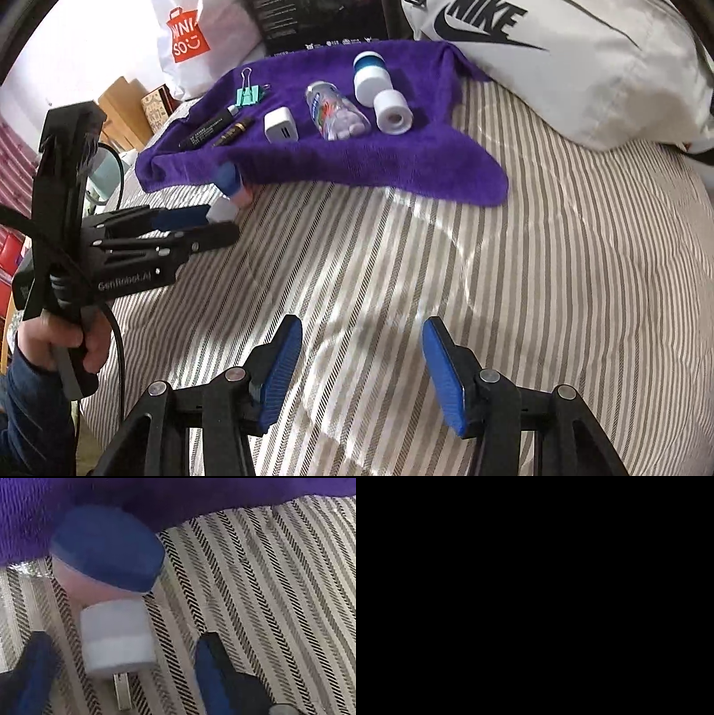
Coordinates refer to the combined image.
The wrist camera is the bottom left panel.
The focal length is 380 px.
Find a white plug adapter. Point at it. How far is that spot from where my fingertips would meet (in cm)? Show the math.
Where the fingertips would meet: pixel (124, 643), depth ~ 13.1 cm
White plug adapter: pixel (118, 647), depth ~ 11.1 cm
Ahead = object depth - fingertip depth = 11.1 - 13.1 = -2.0 cm
Right of the fingertips ~ -0.2 cm
Down from the fingertips ~ -0.4 cm
Straight-line distance = sqrt(ahead**2 + right**2 + down**2) = sqrt((-2.0)**2 + (-0.2)**2 + (-0.4)**2) = 2.0 cm
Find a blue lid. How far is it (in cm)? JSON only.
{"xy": [106, 558], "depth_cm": 11.0}
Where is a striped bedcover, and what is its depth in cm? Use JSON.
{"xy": [347, 611], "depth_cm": 15.6}
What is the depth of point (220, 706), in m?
0.089
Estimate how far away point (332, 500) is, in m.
0.194
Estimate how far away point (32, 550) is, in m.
0.135
